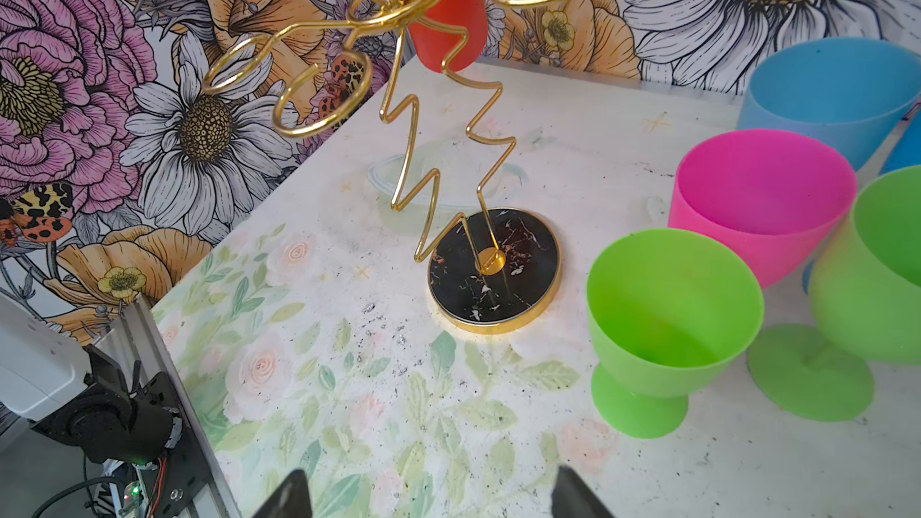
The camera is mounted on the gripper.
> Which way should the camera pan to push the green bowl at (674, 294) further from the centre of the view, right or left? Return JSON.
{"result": "left"}
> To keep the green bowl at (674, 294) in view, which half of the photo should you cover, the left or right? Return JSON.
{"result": "left"}
